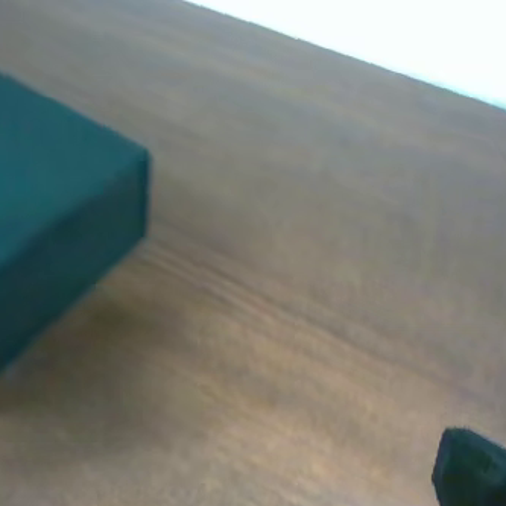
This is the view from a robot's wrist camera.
Which direction, up or down in its own view, must the hand go to point right at the container at pixel column 199, row 487?
Answer: For the fingers to point right at the container at pixel column 199, row 487, the wrist-cam view says move down.
Tell me the distance from the viewpoint to the container at pixel column 199, row 487. No need to be exact.
Answer: The z-distance from the camera to the container at pixel column 199, row 487 is 27 centimetres.
